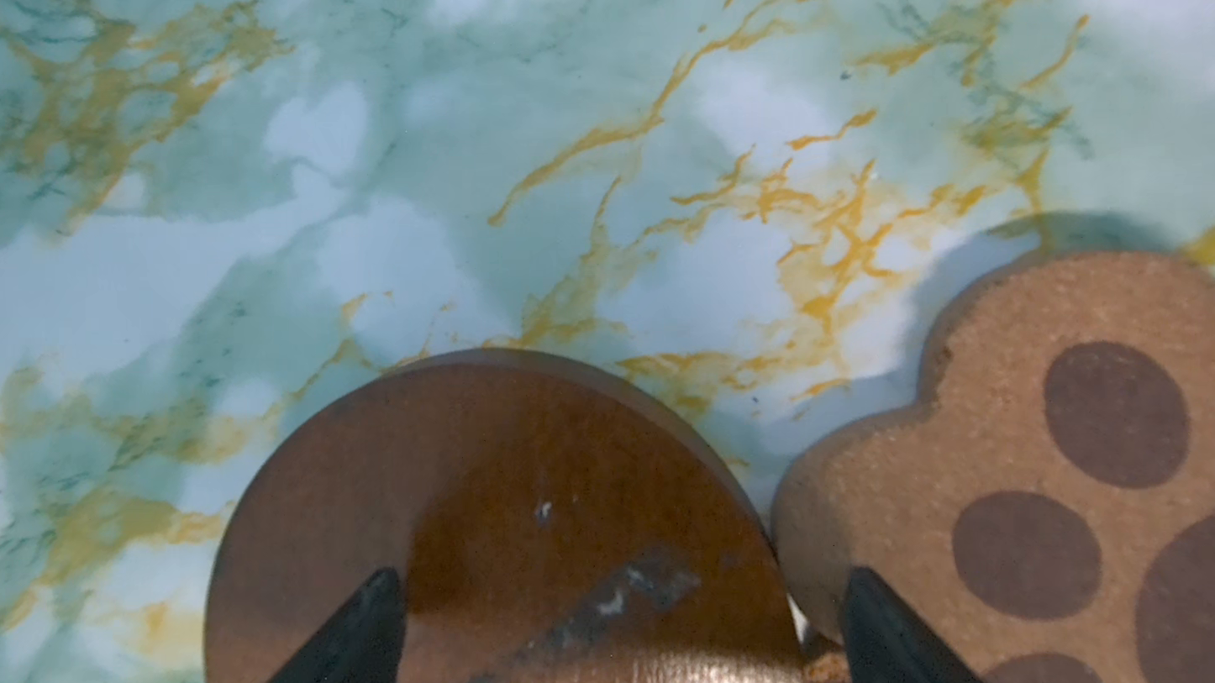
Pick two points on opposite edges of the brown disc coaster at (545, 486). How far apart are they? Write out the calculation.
Physical span ≈ 10.3 cm
Edges: (212, 583), (784, 583)
Span in pixels = 784 - 212 = 572 px
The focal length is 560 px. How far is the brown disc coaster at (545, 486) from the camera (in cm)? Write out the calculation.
Depth = focal length · physical span / span in pixels = 560 · 10.3 / 572 = 10.1 cm
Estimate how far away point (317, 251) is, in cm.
10.9
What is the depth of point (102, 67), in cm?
11.0
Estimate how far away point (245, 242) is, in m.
0.110
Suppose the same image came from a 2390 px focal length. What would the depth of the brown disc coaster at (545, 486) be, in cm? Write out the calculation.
Depth = focal length · physical span / span in pixels = 2390 · 10.3 / 572 = 43.0 cm
